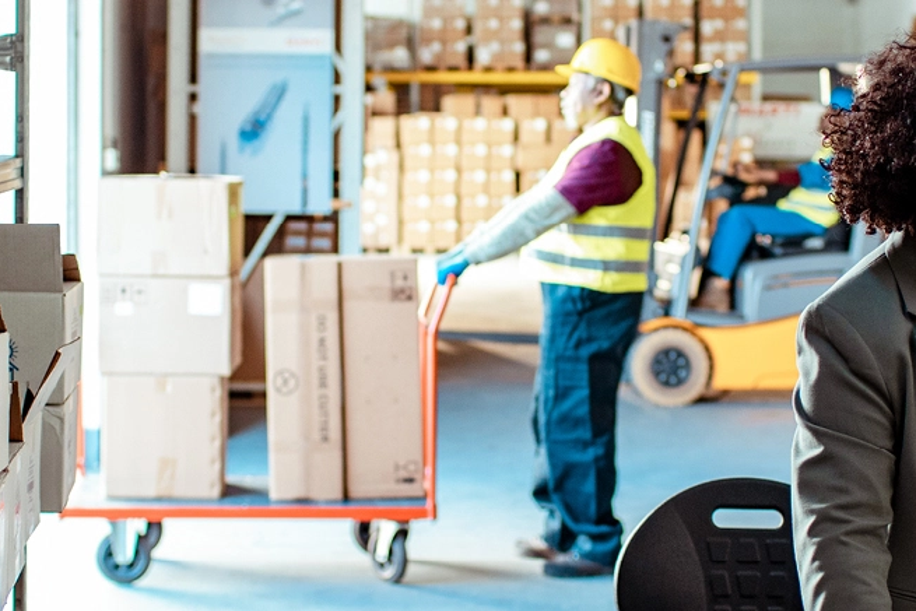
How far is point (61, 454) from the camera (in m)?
2.90
